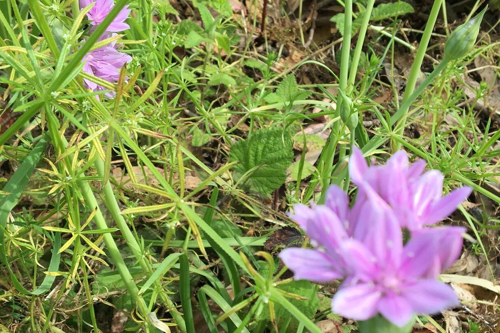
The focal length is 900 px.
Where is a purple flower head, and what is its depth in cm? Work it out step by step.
Location: (381, 243)
Endpoints: (293, 271), (466, 195)
Apparent span = √((466 − 293)² + (271 − 195)²) = 189 px
Actual span ≈ 4.8 cm
Distance = focal length × actual span ÷ apparent span = 900 × 4.8 ÷ 189 = 22.9 cm
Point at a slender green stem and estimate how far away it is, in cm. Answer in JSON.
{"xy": [344, 58], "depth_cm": 35.8}
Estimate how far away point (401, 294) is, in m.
0.23
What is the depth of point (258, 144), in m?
0.40
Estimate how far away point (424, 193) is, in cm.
24.5
